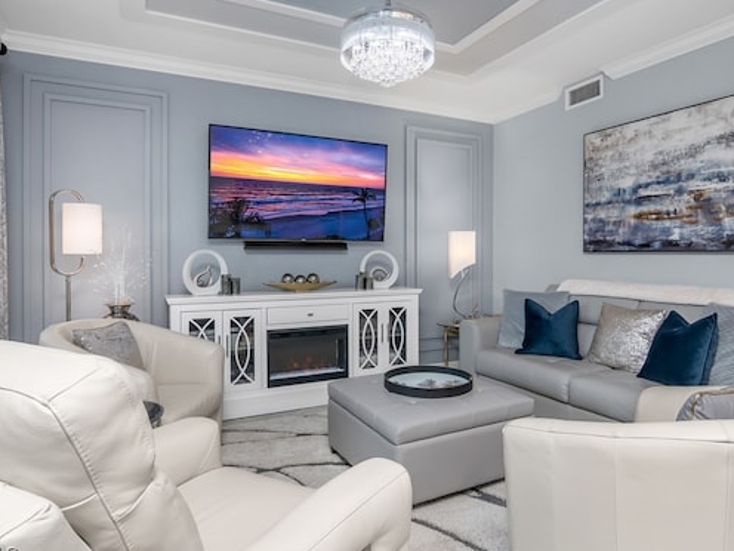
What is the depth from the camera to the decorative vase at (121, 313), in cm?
313.3
